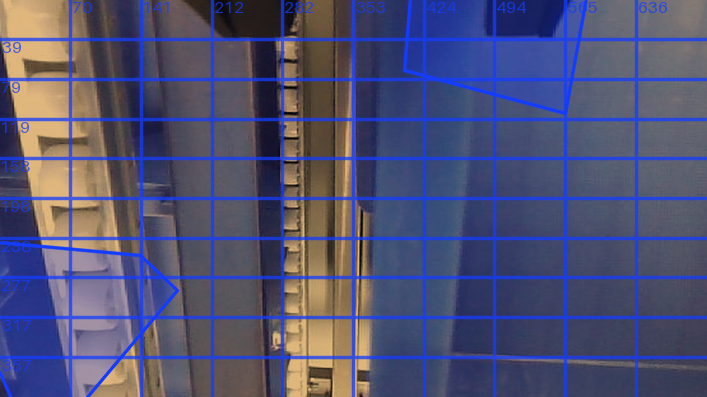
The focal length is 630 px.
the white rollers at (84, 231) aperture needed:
2.5cm.
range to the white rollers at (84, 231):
30.3cm.
